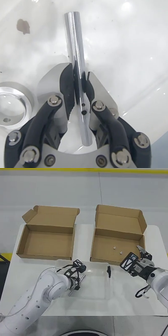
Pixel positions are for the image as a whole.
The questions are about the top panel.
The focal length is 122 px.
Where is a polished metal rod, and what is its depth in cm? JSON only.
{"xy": [73, 37], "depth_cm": 12.4}
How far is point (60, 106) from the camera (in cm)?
9.1
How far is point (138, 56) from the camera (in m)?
0.144
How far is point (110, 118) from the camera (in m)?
0.081
